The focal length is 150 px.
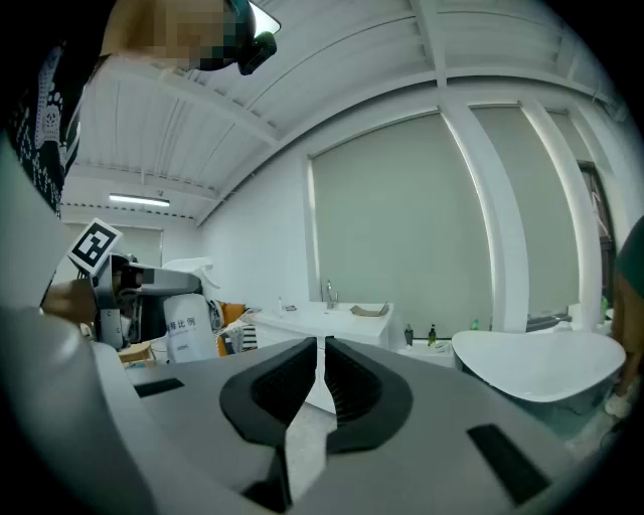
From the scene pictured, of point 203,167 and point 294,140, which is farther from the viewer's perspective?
point 203,167

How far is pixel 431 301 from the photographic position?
42.21 inches

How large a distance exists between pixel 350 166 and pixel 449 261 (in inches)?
51.28

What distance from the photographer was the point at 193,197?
2.592m

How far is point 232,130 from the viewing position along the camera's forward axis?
139.3 cm

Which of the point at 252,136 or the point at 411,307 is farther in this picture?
the point at 252,136

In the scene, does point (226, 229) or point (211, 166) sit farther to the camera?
point (226, 229)

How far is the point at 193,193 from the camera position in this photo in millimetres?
2227

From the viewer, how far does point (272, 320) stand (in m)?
1.052

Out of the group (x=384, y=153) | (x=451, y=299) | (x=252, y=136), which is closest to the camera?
(x=451, y=299)

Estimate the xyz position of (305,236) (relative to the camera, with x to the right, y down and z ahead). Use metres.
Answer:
(-0.173, -0.223, 1.518)

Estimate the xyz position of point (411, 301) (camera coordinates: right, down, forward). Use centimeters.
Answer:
(74.9, 35.9, 115.7)

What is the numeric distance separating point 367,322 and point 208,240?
149.54 inches

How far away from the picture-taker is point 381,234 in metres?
1.296

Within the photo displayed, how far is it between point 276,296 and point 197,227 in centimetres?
366.9

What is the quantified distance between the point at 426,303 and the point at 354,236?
0.868 meters

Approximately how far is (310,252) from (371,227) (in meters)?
0.654

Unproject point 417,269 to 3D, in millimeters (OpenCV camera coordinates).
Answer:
(783, 84, 1140)

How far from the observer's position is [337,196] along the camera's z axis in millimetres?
1530

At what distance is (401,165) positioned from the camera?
1184 millimetres

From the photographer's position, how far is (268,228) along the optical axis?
1.838m

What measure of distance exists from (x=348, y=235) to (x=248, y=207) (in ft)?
5.431

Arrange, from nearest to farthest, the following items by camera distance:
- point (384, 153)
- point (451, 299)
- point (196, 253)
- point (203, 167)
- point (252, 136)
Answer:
point (451, 299)
point (384, 153)
point (252, 136)
point (203, 167)
point (196, 253)
